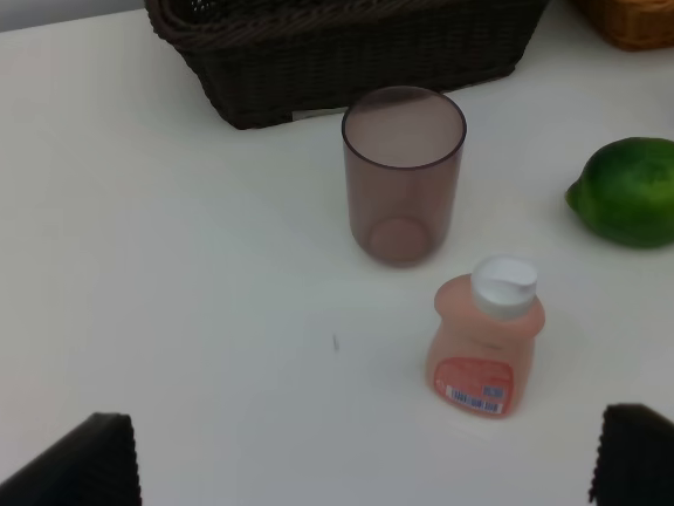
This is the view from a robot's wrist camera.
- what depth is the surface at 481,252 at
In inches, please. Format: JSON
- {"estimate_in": 18.4}
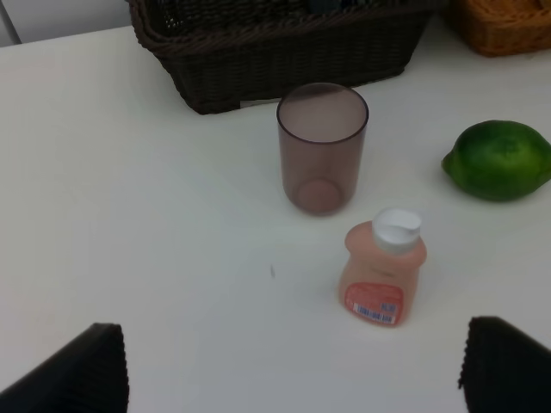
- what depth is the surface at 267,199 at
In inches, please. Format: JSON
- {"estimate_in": 18.7}
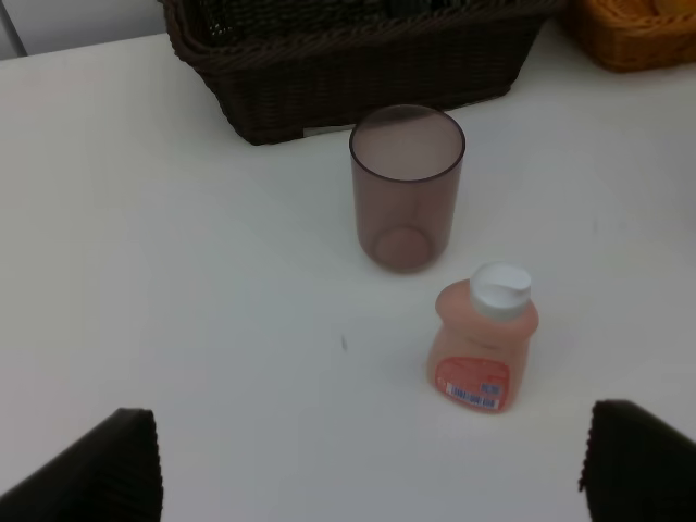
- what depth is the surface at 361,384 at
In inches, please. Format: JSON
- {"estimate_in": 16.1}
